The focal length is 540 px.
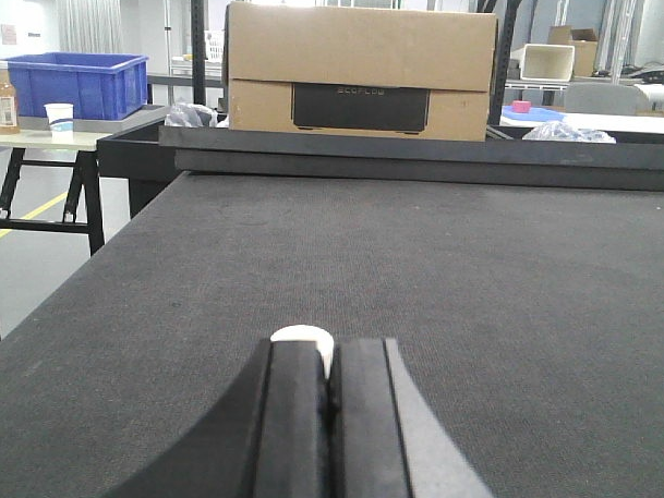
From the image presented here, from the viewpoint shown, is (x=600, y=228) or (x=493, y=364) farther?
(x=600, y=228)

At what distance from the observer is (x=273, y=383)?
9.3 cm

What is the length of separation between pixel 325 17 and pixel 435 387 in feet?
2.20

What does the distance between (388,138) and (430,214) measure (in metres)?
0.19

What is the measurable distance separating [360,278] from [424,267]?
0.266ft

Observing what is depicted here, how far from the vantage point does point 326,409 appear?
0.09m

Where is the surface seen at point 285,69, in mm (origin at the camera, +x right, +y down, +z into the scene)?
(-78, -299, 880)

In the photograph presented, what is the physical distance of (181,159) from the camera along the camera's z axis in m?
0.90

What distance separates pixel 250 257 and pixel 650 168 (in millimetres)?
747

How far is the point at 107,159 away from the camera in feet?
3.85

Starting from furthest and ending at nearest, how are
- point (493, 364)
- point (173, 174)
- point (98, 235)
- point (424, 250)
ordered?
point (98, 235) > point (173, 174) > point (424, 250) > point (493, 364)

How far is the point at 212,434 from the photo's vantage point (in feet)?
0.27

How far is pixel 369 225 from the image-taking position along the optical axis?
72.4 centimetres

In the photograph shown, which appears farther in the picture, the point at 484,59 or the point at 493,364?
the point at 484,59

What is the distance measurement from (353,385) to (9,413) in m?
0.33

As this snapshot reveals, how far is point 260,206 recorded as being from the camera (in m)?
0.77

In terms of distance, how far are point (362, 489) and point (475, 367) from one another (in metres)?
0.37

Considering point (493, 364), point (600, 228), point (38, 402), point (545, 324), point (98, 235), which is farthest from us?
point (98, 235)

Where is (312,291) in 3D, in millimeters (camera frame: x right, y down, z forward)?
(-19, 41, 527)

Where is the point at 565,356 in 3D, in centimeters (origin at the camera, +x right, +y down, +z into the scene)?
(18.5, 8.6, 44.2)

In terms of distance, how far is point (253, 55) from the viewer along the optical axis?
869 millimetres

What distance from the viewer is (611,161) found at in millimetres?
943
